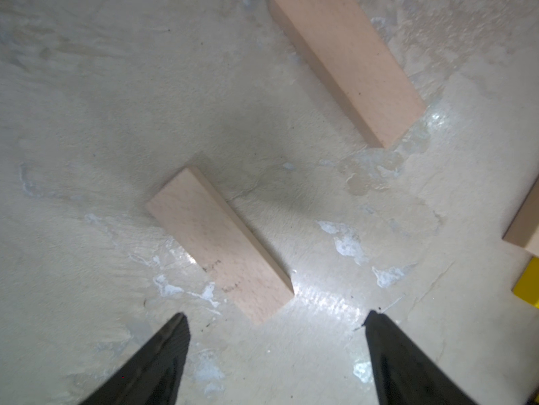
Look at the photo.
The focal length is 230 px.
1. Fingertips to the wooden bar @ [330, 31]: how far? (Unit: inches) A rough figure will do. Leave out the unit.
5
